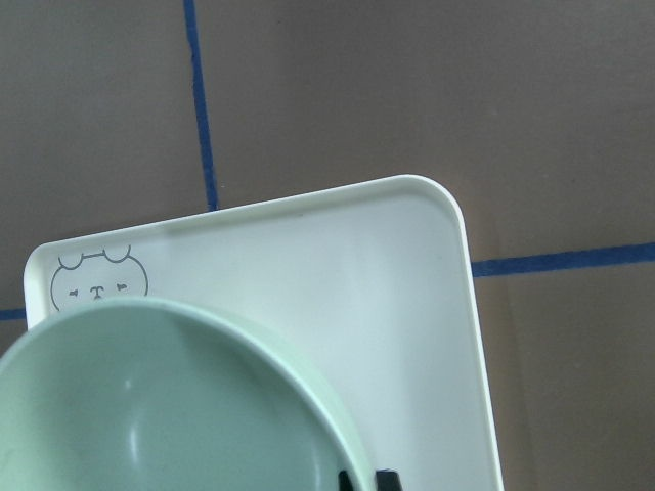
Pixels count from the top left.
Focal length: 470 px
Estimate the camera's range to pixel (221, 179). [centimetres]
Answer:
35.3
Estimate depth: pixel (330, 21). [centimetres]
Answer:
31.8
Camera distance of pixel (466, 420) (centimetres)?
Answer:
28.1
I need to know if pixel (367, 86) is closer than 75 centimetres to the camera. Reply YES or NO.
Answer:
YES
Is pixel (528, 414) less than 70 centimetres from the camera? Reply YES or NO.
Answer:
YES
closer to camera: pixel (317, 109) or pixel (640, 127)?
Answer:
pixel (640, 127)
